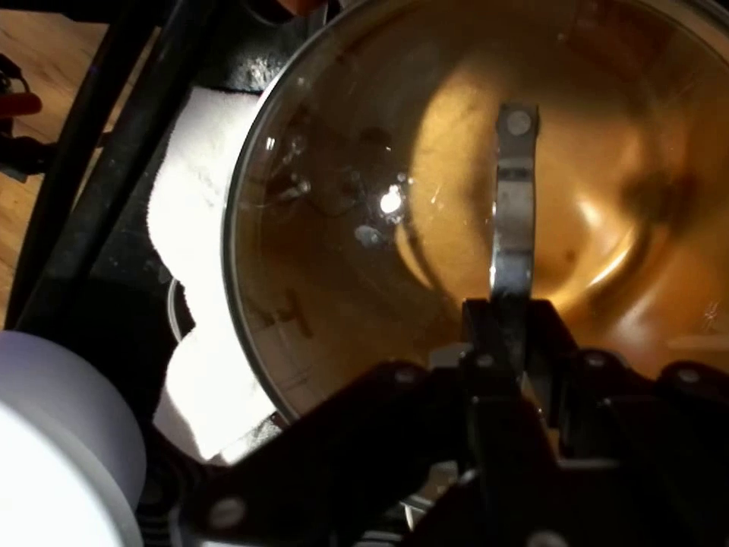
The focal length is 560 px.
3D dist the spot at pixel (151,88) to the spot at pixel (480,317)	31.5 cm
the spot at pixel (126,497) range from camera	36.3 cm
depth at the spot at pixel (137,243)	41.6 cm
